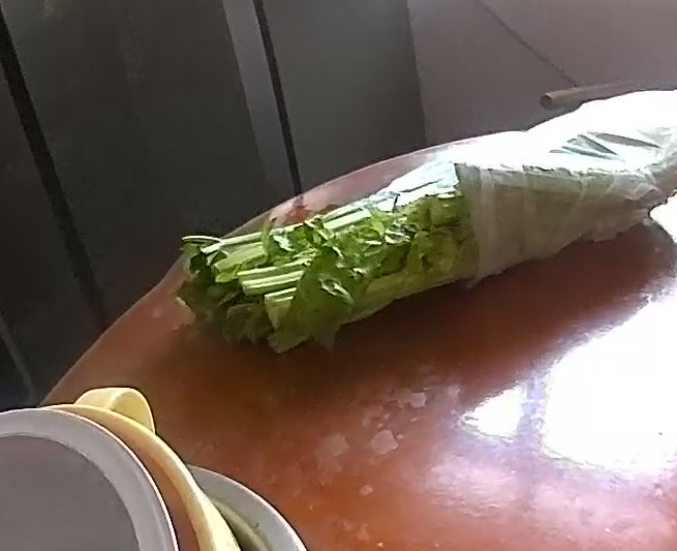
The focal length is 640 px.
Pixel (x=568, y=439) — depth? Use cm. 27.0 cm, roughly.
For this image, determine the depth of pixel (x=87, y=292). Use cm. Roughly 124.4 cm from the viewpoint.
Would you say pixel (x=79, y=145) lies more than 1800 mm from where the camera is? no
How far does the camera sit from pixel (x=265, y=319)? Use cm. Around 34.5 cm.
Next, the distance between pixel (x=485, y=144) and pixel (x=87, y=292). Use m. Roughly 0.896 m in a straight line.
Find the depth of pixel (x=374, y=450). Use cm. About 27.4 cm.
